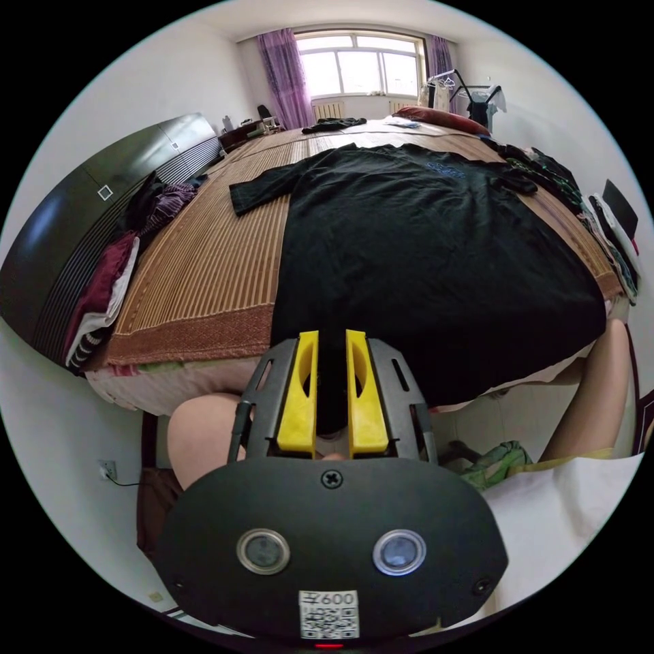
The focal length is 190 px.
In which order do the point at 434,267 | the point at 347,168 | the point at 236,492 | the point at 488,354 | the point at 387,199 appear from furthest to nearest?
the point at 347,168
the point at 387,199
the point at 434,267
the point at 488,354
the point at 236,492

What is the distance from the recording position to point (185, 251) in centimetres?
34.6

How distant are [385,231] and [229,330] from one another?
263mm

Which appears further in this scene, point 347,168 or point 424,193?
point 347,168

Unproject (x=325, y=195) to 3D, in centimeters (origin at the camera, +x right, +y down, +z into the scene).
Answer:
(-0.9, -28.3, 33.8)

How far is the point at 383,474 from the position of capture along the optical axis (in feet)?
0.153

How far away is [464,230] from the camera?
0.243 meters

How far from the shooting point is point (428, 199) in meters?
0.291

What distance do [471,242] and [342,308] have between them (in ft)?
0.772

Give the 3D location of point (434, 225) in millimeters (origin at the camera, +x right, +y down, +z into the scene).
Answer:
(170, -175, 256)

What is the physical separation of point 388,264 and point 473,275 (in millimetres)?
117

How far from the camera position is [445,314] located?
194 millimetres

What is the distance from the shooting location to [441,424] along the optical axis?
654mm

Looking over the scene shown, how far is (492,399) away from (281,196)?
43.03 inches

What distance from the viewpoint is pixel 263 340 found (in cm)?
21.3

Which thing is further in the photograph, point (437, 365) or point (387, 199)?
point (387, 199)

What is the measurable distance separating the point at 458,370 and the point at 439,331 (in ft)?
0.185

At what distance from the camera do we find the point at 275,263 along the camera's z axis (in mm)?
269

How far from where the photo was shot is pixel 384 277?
0.225m

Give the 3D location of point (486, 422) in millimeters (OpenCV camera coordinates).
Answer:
(685, 392, 616)

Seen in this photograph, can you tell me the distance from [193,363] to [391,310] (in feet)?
0.857

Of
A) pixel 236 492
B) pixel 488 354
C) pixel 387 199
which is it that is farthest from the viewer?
pixel 387 199
